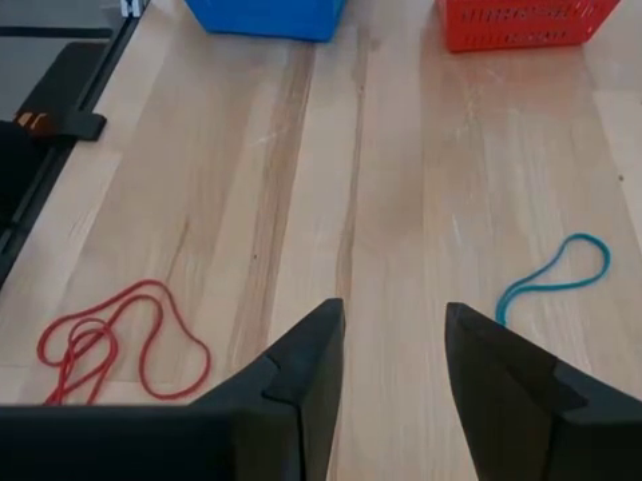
Tell me the distance from the camera to the spot at pixel [502, 258]. (Unit: inches) Reply in plain English.
Answer:
I'd estimate 10.7 inches.
quick q: the spot at pixel [520, 416] farther from cam than the spot at pixel [201, 214]? True or false?
Answer:
false
Give the depth of the spot at pixel [20, 253] relative to the camera. (Unit: inches) Reply in plain English.
Answer:
Its depth is about 12.4 inches.
